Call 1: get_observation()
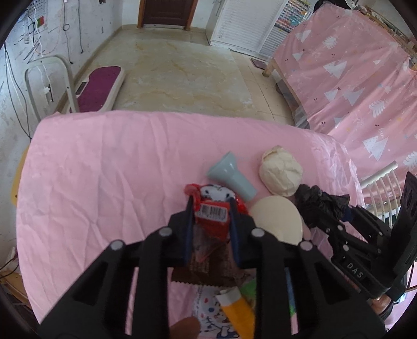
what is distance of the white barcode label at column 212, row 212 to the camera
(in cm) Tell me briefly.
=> Roughly 10.3 cm from the viewpoint.
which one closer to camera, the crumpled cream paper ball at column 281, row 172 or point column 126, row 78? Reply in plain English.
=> The crumpled cream paper ball at column 281, row 172, by the look of it.
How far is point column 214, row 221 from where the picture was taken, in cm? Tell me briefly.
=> Around 10.0 cm.
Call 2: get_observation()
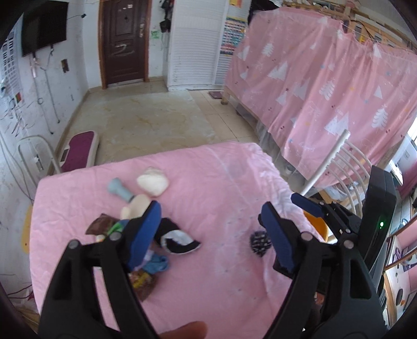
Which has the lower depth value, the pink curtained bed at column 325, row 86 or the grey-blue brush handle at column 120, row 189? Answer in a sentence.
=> That's the grey-blue brush handle.
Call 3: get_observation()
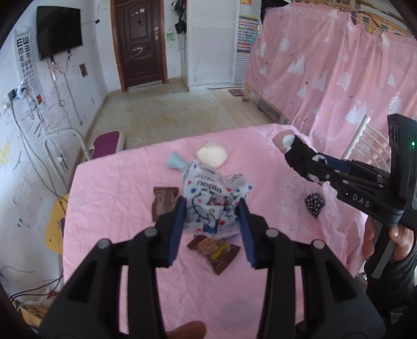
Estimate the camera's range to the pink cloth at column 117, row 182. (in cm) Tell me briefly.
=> Close to 26.5 cm.
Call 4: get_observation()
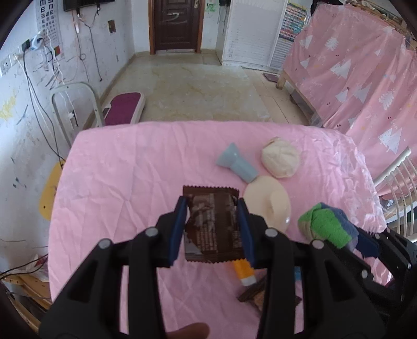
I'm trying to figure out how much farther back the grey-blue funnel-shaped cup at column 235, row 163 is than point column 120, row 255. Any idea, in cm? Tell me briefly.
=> Approximately 11.9 cm.
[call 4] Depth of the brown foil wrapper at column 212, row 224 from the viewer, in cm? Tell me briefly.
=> About 10.3 cm from the camera.
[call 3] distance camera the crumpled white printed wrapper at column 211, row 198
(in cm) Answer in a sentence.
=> Its depth is about 10.9 cm.
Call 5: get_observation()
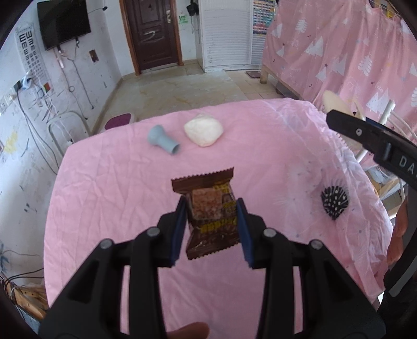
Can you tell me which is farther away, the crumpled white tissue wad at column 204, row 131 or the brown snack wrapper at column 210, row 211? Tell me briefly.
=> Farther: the crumpled white tissue wad
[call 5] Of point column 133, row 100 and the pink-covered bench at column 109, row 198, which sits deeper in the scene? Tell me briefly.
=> Farther: point column 133, row 100
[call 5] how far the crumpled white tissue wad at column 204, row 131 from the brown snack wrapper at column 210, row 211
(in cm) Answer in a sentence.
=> It comes to 14.3 cm.
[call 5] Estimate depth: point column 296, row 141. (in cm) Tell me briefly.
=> Looks like 22.9 cm.
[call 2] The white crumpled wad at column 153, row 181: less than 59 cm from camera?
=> yes
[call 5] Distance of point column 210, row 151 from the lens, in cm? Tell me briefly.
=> 23.1 cm or so.
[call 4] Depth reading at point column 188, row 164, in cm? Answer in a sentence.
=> The depth is 19.4 cm.
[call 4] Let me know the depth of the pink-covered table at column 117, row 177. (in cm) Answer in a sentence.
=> The camera is 17.2 cm from the pink-covered table at column 117, row 177.
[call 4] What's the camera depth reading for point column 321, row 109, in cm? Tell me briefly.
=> Roughly 116.9 cm from the viewpoint.
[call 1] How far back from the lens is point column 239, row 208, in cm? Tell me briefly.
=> 11.6 cm, roughly.
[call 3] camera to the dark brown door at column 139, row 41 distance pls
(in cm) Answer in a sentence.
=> The depth is 193.9 cm.
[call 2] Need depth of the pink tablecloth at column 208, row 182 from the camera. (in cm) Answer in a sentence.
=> That's 30.3 cm.
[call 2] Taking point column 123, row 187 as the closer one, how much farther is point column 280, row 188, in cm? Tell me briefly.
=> Close to 7.1 cm.
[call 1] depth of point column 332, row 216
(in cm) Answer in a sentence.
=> I'd say 12.8 cm.
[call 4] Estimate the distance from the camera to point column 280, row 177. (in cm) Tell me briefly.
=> Depth: 19.1 cm.
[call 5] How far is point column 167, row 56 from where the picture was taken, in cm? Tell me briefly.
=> 230.5 cm, roughly.
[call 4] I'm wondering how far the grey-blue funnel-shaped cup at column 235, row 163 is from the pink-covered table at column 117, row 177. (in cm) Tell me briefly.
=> Estimated: 14.3 cm.
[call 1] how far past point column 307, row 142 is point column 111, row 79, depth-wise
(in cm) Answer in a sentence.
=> Depth difference is 72.4 cm.
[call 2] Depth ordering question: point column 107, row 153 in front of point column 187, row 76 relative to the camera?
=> yes
